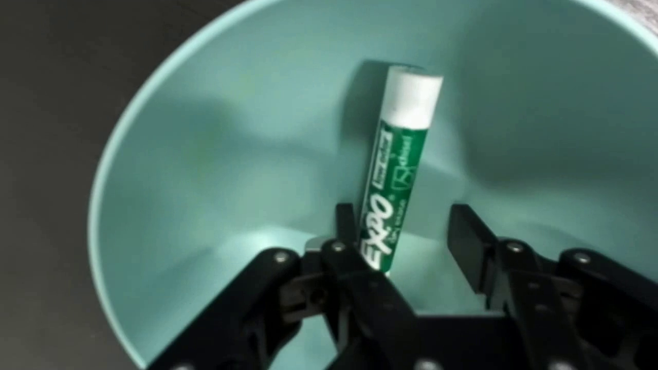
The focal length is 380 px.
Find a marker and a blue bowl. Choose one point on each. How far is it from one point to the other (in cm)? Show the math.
Marker: at (398, 159), depth: about 13.9 cm
Blue bowl: at (169, 169), depth: about 10.9 cm
Offset across the image: about 7.1 cm
Depth offset = 13.9 - 10.9 = 3.0 cm
Straight-line distance = sqrt(offset across the image^2 + depth offset^2) = sqrt(7.1^2 + 3.0^2) = 7.7 cm
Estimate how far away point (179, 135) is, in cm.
10.2
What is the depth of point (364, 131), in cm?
15.3
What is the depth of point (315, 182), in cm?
16.6
